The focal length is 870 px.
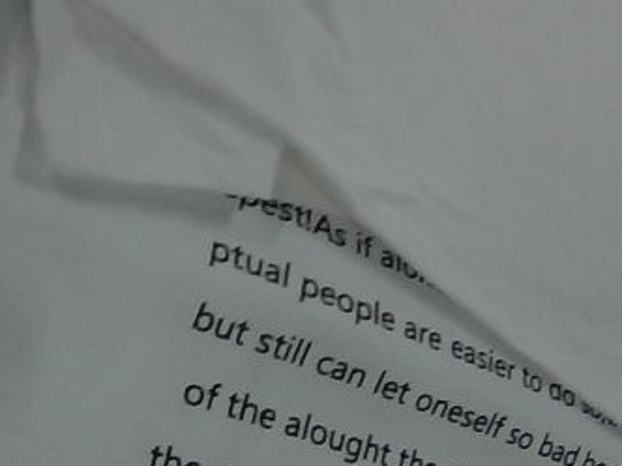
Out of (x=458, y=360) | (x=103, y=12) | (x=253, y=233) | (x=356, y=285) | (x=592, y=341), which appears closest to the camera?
(x=103, y=12)

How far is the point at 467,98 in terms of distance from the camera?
1.090 ft

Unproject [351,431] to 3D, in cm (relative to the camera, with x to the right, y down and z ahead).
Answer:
(1.4, 6.6, 28.8)

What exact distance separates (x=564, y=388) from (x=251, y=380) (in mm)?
143

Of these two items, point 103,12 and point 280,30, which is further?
point 280,30

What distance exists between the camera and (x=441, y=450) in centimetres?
30.9

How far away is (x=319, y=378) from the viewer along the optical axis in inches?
11.15

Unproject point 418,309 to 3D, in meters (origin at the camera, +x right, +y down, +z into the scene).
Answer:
(0.038, 0.027, 0.310)

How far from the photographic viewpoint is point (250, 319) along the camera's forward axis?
0.889ft

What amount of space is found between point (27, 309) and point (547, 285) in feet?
0.67

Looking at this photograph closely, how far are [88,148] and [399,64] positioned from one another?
4.77 inches

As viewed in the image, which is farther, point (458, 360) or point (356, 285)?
point (458, 360)

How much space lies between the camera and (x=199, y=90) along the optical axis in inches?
10.51

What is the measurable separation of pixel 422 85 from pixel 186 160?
10.0cm

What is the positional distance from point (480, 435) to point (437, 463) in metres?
0.02

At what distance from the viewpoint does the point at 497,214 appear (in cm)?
33.5

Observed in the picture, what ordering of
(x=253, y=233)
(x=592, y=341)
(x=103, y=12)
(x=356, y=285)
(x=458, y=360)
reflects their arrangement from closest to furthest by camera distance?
(x=103, y=12) < (x=253, y=233) < (x=356, y=285) < (x=458, y=360) < (x=592, y=341)

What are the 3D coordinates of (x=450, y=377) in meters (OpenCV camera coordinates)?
(0.050, 0.052, 0.313)

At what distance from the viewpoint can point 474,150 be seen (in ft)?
1.09

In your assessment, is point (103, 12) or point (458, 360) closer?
point (103, 12)

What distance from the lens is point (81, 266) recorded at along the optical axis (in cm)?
24.3

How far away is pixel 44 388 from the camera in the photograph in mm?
233

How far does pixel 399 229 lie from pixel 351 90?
0.05 metres
